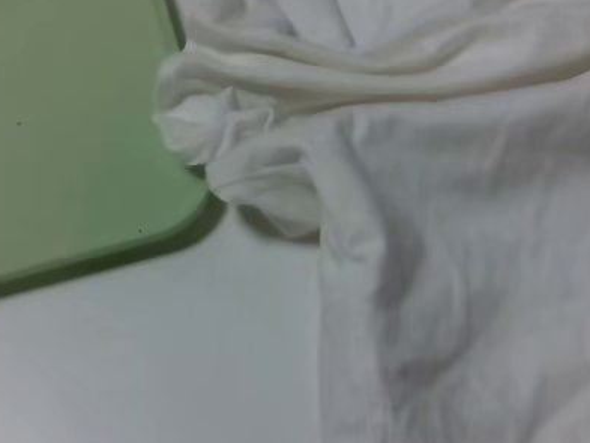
<question>which one is more distant point [374, 404] or point [54, 292]
Tell me briefly.</question>
<answer>I'd go with point [54, 292].</answer>
<question>Quick one: depth of point [575, 362]? Tell me briefly.</question>
<answer>Approximately 0.379 m.</answer>
<question>Give me the depth of point [164, 3]. Tell me briefly.</question>
<answer>About 0.475 m.</answer>
<question>What is the distance between the camera and point [401, 326]? Tell me briefly.</question>
<answer>The depth is 0.364 m.</answer>
<question>So how far is point [164, 3] from point [401, 326]? Tell me briefly.</question>
<answer>I get 0.220 m.</answer>
<question>need distance point [32, 146] to point [374, 404]
Tell me briefly.</question>
<answer>Looks like 0.210 m.</answer>
<question>Point [575, 362] to point [362, 30], how far? Tell me briefly.</question>
<answer>It's about 0.198 m.</answer>
